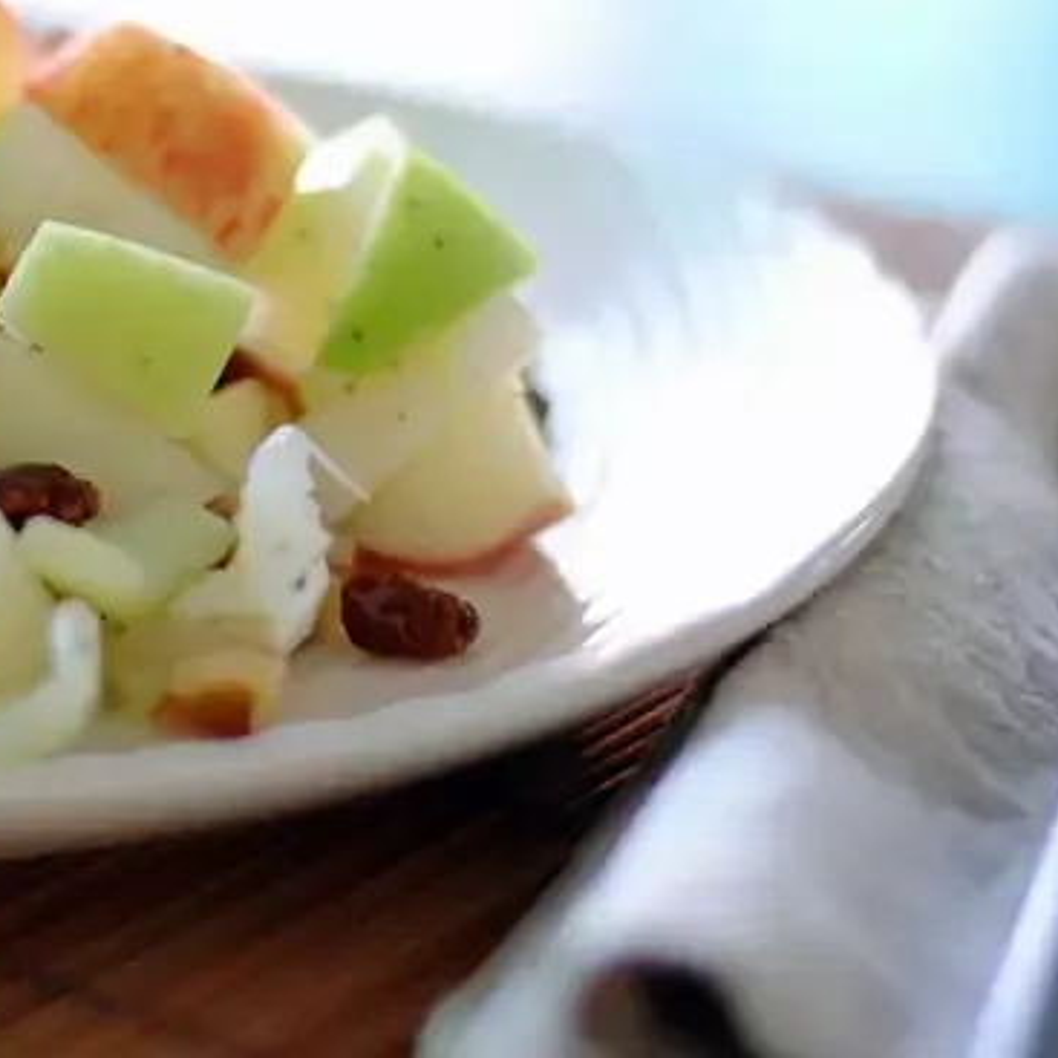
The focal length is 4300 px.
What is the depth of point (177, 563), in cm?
38.3
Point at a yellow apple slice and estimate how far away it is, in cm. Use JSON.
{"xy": [180, 131], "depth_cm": 41.4}
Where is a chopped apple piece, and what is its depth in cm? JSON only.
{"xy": [44, 413], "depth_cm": 39.4}
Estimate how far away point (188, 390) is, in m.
0.39
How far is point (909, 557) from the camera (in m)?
0.40
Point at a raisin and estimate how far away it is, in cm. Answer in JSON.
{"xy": [405, 618], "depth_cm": 38.2}
